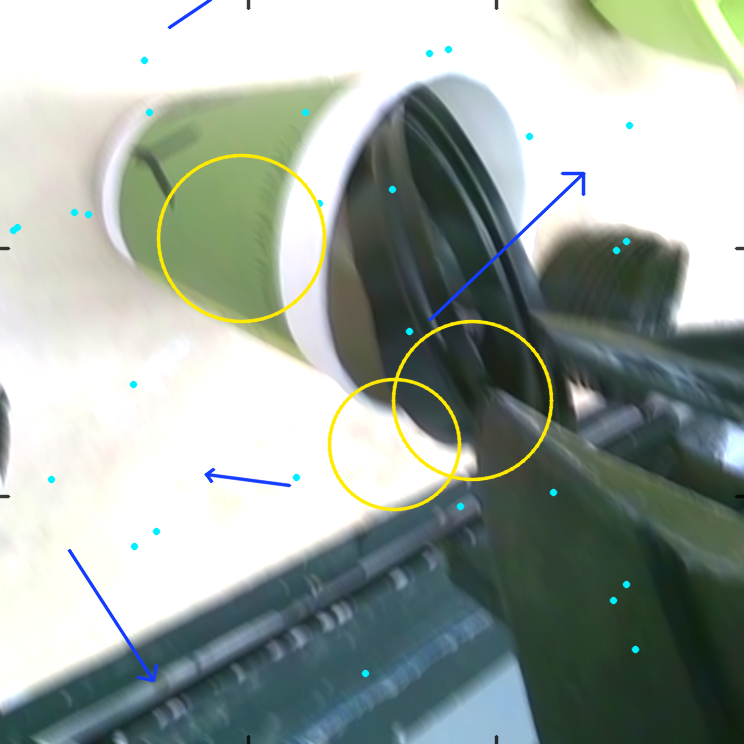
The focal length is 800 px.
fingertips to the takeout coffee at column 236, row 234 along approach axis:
5.1cm
